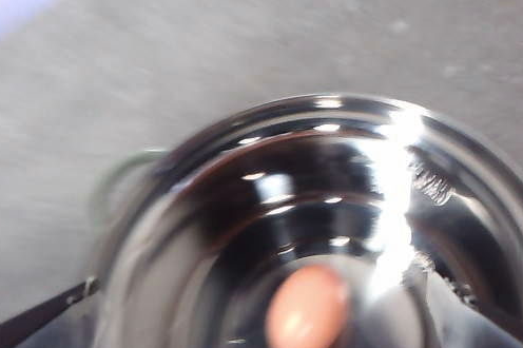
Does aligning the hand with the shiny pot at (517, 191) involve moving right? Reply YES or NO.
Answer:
YES
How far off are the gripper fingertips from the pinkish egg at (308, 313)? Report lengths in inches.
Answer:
5.6in
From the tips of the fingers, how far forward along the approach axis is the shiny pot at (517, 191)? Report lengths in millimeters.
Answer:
98mm
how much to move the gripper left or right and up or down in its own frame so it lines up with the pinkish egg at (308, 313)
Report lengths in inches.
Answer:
right by 0.9in, down by 3.4in
